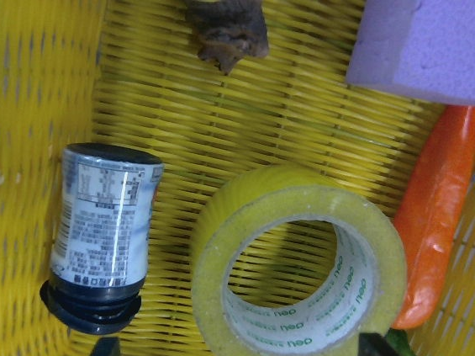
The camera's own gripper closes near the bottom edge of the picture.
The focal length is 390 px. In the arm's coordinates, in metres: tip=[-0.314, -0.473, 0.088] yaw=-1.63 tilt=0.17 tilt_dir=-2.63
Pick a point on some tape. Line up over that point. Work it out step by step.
Tape: at (290, 190)
Where the gripper would land: (225, 302)
Error right in the image ≈ 0.031 m
Error up in the image ≈ 0.057 m
Image right, in the arm's axes = (cos(yaw), sin(yaw)) = (cos(-1.63), sin(-1.63)) = (-0.059, -0.998)
Image up, in the arm's axes = (-sin(yaw), cos(yaw)) = (0.998, -0.059)
Move = error right × image right + error up × image up = 0.031 × (-0.059, -0.998) + 0.057 × (0.998, -0.059) = (0.055, -0.034) m
Target = tip + move = (-0.314, -0.473) + (0.055, -0.034) = (-0.259, -0.507) m
Distance to move = √(0.055² + (-0.034)²) = 0.065 m
Lined up before moving (within 0.02 m)? 0.065 ≥ 0.02, so no
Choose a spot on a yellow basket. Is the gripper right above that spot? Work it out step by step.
Yellow basket: at (21, 126)
Where the gripper would land: (225, 302)
Error right in the image ≈ -0.086 m
Error up in the image ≈ 0.089 m
Image right, in the arm's axes = (cos(yaw), sin(yaw)) = (cos(-1.63), sin(-1.63)) = (-0.059, -0.998)
Image up, in the arm's axes = (-sin(yaw), cos(yaw)) = (0.998, -0.059)
Move = error right × image right + error up × image up = -0.086 × (-0.059, -0.998) + 0.089 × (0.998, -0.059) = (0.094, 0.081) m
Target = tip + move = (-0.314, -0.473) + (0.094, 0.081) = (-0.220, -0.392) m
Distance to move = √(0.094² + 0.081²) = 0.124 m
Lined up (within 0.02 m)? 0.124 ≥ 0.02, so no
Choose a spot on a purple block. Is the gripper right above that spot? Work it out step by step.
Purple block: at (424, 42)
Where the gripper would land: (225, 302)
Error right in the image ≈ 0.086 m
Error up in the image ≈ 0.119 m
Image right, in the arm's axes = (cos(yaw), sin(yaw)) = (cos(-1.63), sin(-1.63)) = (-0.059, -0.998)
Image up, in the arm's axes = (-sin(yaw), cos(yaw)) = (0.998, -0.059)
Move = error right × image right + error up × image up = 0.086 × (-0.059, -0.998) + 0.119 × (0.998, -0.059) = (0.114, -0.093) m
Target = tip + move = (-0.314, -0.473) + (0.114, -0.093) = (-0.200, -0.566) m
Distance to move = √(0.114² + (-0.093)²) = 0.147 m
Lined up (within 0.02 m)? 0.147 ≥ 0.02, so no
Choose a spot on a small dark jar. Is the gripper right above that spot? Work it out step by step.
Small dark jar: at (105, 227)
Where the gripper would land: (225, 302)
Error right in the image ≈ -0.055 m
Error up in the image ≈ 0.043 m
Image right, in the arm's axes = (cos(yaw), sin(yaw)) = (cos(-1.63), sin(-1.63)) = (-0.059, -0.998)
Image up, in the arm's axes = (-sin(yaw), cos(yaw)) = (0.998, -0.059)
Move = error right × image right + error up × image up = -0.055 × (-0.059, -0.998) + 0.043 × (0.998, -0.059) = (0.046, 0.052) m
Target = tip + move = (-0.314, -0.473) + (0.046, 0.052) = (-0.268, -0.421) m
Distance to move = √(0.046² + 0.052²) = 0.069 m
Lined up (within 0.02 m)? 0.069 ≥ 0.02, so no
